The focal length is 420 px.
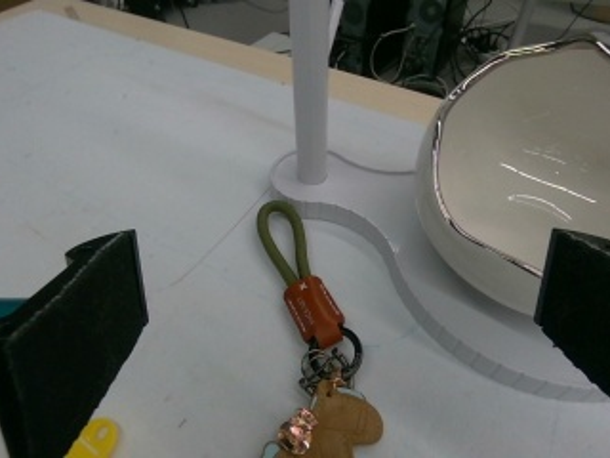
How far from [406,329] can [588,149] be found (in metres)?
0.136

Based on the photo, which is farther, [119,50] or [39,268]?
[119,50]

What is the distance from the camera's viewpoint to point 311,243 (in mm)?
262

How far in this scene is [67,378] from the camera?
6.4cm

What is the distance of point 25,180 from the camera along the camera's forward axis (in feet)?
1.002

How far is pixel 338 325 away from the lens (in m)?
0.213

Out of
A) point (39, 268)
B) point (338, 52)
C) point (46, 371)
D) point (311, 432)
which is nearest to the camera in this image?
point (46, 371)

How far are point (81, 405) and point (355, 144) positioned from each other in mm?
287

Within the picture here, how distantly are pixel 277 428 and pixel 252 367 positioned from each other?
0.032 metres

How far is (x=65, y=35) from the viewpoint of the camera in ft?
1.568

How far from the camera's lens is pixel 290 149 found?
32.3cm

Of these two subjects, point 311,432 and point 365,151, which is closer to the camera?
point 311,432

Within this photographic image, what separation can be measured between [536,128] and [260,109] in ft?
0.718

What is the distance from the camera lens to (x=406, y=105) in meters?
0.395

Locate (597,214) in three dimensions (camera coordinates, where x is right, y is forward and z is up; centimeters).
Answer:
(16.0, 22.9, 0.8)

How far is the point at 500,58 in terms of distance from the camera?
20.4 cm

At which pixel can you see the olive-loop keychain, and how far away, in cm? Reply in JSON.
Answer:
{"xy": [305, 294], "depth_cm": 22.3}

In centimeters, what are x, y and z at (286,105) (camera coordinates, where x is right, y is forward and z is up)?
(-1.6, 36.5, 10.9)
